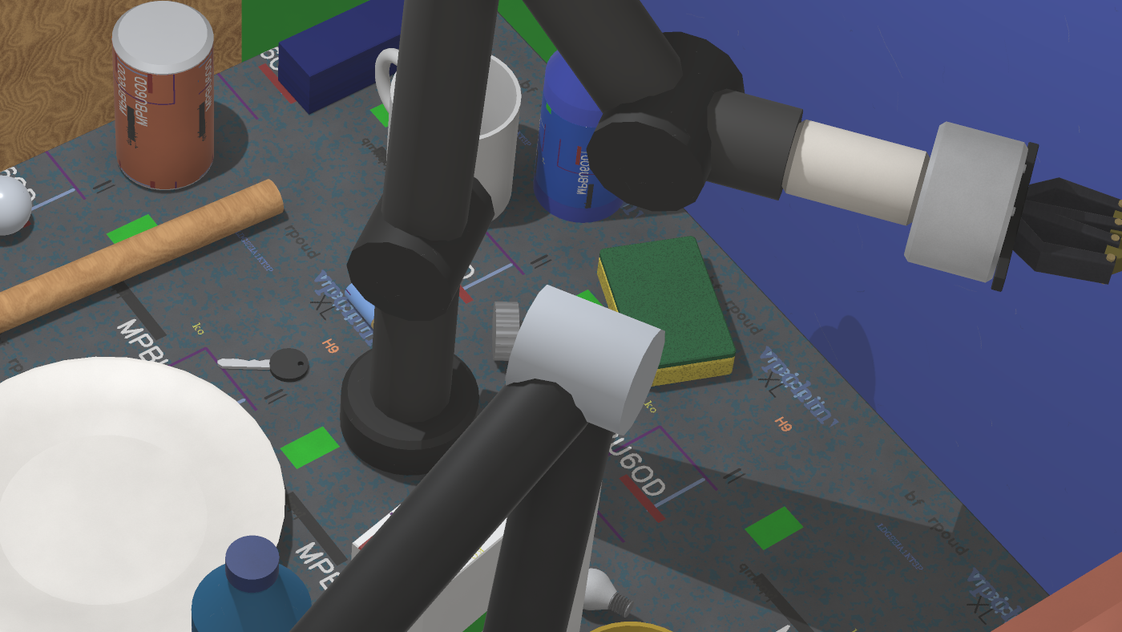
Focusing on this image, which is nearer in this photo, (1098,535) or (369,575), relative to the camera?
(369,575)

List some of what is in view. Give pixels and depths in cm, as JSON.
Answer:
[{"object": "bulb", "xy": [604, 594], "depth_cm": 201.2}, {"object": "sponge", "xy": [671, 305], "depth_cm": 215.6}]

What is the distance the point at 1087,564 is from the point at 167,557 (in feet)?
2.304

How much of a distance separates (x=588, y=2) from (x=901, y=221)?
0.207 metres

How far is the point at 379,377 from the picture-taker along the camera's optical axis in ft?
6.713

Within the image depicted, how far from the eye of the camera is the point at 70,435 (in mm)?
2075

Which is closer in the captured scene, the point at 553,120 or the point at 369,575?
the point at 369,575

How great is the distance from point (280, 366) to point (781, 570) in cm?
35.0

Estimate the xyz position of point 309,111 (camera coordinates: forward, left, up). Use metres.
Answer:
(2.267, 0.173, 0.141)

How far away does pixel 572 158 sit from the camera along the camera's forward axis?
2.179 meters

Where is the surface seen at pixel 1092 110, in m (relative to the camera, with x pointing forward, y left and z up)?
(2.113, -0.342, 0.132)

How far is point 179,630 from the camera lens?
1.969 meters

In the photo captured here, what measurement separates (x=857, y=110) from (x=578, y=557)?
2.479 feet

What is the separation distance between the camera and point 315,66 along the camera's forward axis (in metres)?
2.245

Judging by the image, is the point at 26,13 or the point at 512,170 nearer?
the point at 512,170

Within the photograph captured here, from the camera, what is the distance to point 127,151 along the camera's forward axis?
219.5 centimetres

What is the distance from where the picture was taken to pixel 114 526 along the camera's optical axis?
6.677 ft

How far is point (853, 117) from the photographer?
2.356 metres
